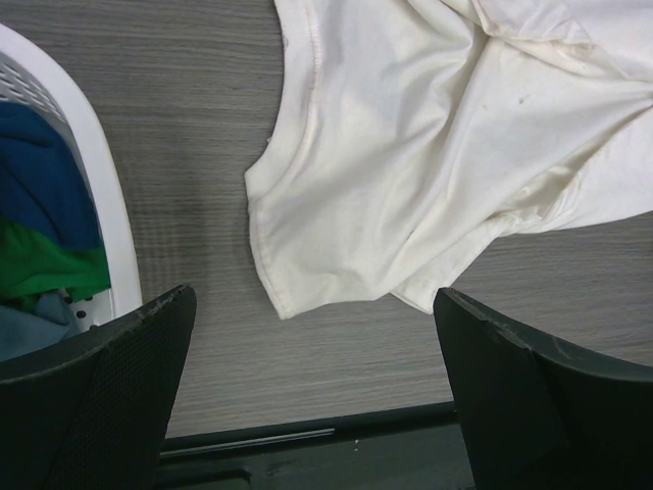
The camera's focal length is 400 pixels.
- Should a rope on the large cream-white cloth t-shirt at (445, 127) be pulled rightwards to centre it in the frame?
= no
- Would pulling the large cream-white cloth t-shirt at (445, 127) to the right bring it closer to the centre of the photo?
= no
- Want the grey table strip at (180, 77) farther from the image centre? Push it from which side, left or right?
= right
